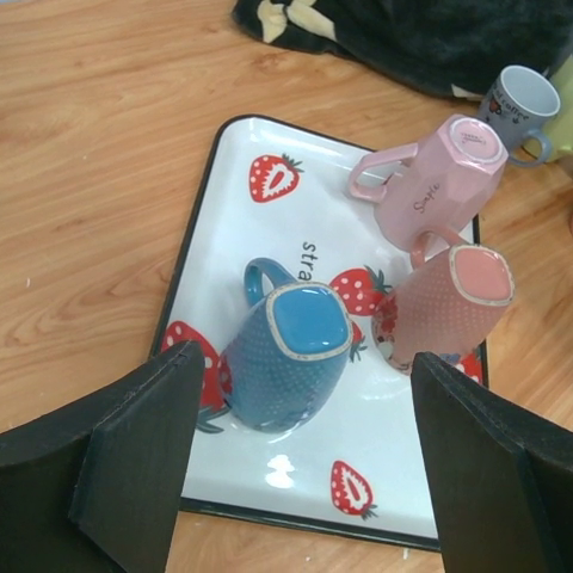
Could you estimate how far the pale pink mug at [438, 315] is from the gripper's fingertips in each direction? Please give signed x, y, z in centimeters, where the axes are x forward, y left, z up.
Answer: [21.1, -9.4, 0.2]
